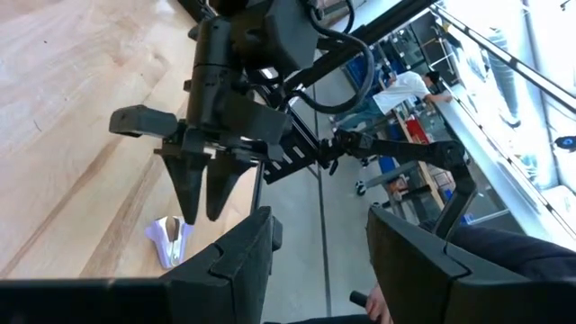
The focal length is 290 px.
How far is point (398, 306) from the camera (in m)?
0.08
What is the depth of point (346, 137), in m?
0.87
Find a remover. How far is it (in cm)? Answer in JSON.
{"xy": [170, 242], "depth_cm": 31.4}
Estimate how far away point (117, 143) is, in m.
0.34
